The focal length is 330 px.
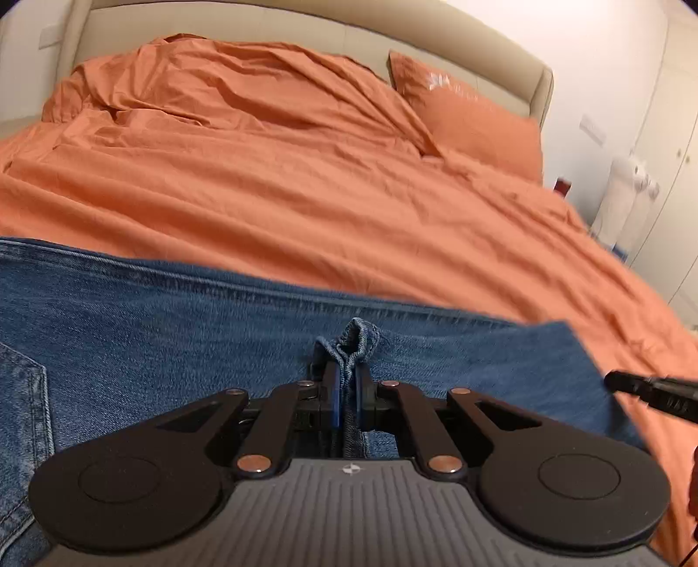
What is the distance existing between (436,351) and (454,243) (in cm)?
20.0

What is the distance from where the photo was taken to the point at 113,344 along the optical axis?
14.2 cm

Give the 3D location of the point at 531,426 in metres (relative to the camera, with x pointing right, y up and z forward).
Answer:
(0.049, -0.037, 0.072)

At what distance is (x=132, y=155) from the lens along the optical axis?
32.5 centimetres

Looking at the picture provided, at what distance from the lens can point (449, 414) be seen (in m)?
0.087

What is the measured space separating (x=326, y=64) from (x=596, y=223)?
1.590 meters

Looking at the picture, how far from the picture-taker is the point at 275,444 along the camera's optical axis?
67 millimetres

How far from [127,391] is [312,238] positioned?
199 millimetres

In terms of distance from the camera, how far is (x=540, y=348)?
24.0 cm

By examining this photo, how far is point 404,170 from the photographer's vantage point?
0.547 m

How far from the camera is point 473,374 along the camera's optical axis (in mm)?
203

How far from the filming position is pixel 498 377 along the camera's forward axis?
0.210 metres

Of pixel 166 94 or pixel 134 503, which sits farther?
pixel 166 94

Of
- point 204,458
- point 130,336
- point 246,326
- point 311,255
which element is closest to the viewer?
point 204,458

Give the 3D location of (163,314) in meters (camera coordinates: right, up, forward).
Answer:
(-0.110, -0.015, 0.169)

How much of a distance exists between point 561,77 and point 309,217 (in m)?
1.621

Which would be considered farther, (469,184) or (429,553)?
(469,184)

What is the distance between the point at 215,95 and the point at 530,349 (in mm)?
678

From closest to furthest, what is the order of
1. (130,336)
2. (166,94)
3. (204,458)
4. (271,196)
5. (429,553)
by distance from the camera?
1. (429,553)
2. (204,458)
3. (130,336)
4. (271,196)
5. (166,94)

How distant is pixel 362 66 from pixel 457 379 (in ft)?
3.103

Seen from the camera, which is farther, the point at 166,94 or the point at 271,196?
the point at 166,94

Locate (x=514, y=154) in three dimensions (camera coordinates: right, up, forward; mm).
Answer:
(558, 456, 921)

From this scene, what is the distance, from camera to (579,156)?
1.400 m
